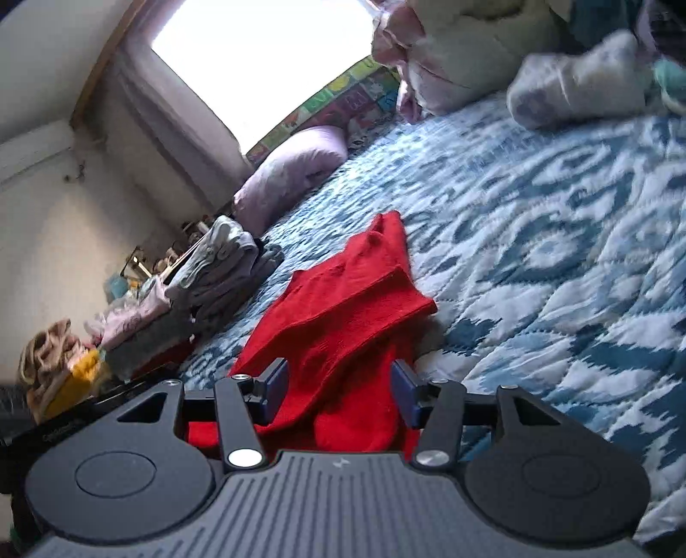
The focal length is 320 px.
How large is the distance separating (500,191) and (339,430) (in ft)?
0.871

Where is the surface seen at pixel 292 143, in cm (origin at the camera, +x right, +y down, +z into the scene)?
(-23.1, -72.2, 146.4)

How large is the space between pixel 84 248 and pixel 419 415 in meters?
2.362

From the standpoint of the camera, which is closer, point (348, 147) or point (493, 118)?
point (493, 118)

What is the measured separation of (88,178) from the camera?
1.792 m

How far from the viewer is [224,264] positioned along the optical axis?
2.039 ft

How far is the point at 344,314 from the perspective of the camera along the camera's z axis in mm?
248

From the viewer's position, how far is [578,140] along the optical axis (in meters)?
0.240

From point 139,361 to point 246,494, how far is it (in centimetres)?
73.2

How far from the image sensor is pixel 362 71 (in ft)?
4.773

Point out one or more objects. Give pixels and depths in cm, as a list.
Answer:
- colourful board [343,105]: 161.7 cm

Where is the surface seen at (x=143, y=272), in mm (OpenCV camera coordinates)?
(-1230, -100, 1737)

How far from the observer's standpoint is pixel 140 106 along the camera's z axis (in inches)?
64.34

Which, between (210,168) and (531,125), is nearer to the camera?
(531,125)

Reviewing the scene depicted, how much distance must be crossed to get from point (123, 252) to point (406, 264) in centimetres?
229.8

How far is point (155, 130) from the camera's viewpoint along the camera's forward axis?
1.741 m

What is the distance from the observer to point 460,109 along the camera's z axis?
0.765 m
